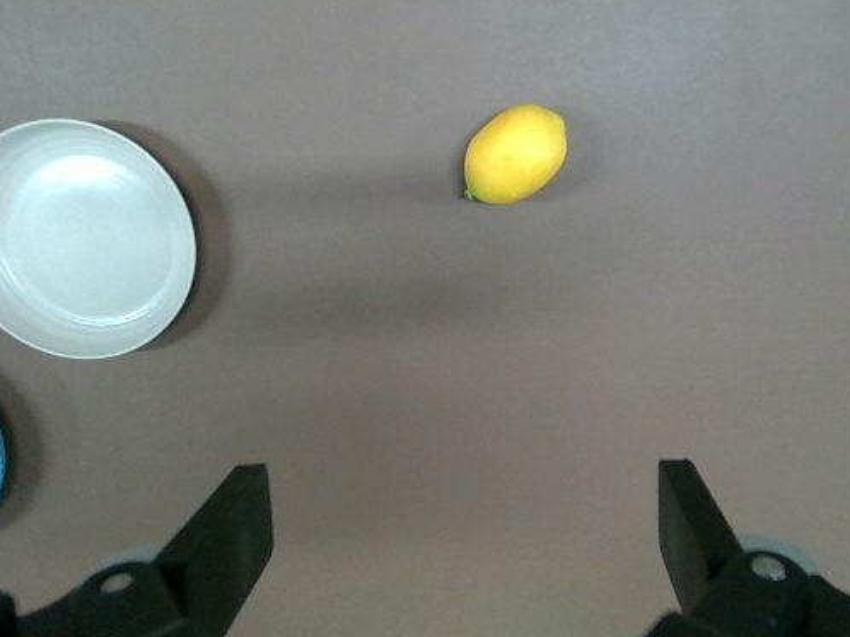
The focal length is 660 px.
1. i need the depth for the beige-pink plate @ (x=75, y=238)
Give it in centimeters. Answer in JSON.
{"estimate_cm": 55.2}
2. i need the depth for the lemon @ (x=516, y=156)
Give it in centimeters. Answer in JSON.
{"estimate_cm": 47.4}
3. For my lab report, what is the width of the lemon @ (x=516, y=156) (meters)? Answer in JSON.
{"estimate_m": 0.075}
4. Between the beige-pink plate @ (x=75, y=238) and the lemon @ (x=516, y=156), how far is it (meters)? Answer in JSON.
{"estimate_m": 0.383}
